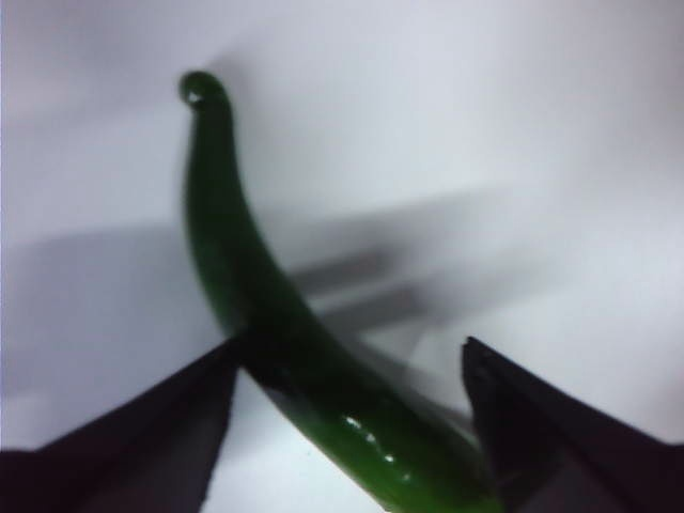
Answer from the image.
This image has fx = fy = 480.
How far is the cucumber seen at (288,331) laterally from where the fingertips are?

left: 1.5cm

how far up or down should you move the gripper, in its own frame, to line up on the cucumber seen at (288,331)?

up: 1.3cm

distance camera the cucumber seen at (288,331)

11.8cm

